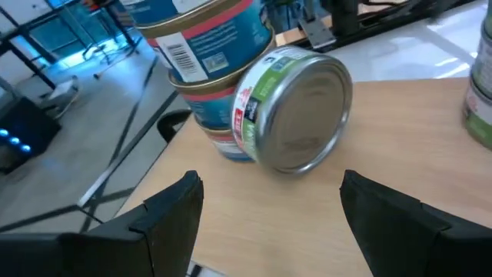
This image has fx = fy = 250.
Which thirds line could the green-labelled tin seen at 477,118 reach without crossing the centre of the frame: left or right?
Right.
With the gripper at the image centre, which of its sides is more likely to bump the green-labelled tin seen at 477,118, left or right?
Right.
